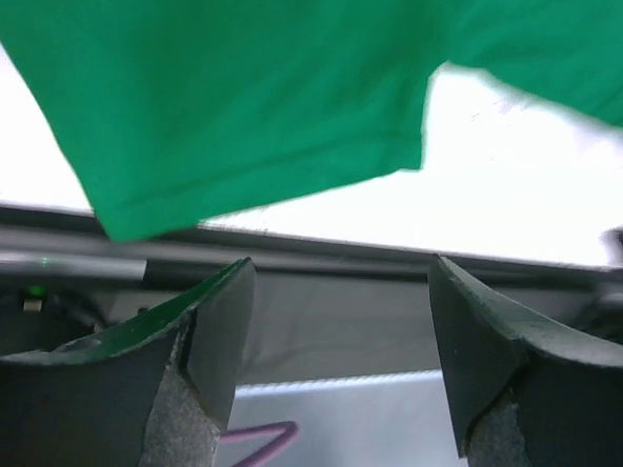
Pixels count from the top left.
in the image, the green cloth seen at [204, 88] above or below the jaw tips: above
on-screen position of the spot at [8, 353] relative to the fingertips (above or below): below
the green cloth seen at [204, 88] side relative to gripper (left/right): left
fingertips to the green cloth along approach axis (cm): 7.1
